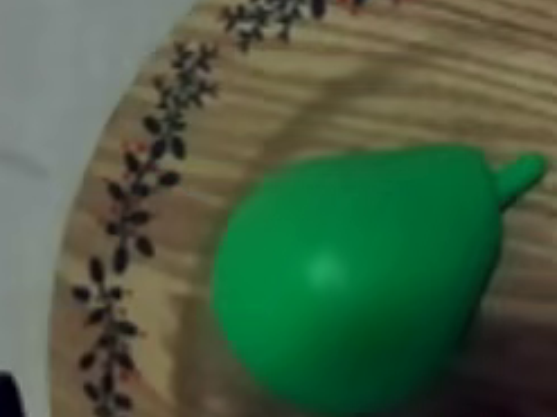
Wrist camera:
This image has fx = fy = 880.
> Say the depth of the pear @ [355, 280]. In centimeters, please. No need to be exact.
22 cm
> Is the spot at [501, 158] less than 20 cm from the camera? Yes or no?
No
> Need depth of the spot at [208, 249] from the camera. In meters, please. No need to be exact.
0.29 m
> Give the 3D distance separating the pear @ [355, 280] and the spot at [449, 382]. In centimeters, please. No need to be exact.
7 cm
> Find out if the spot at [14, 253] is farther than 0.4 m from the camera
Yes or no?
No
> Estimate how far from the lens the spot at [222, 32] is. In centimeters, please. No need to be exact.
29 cm
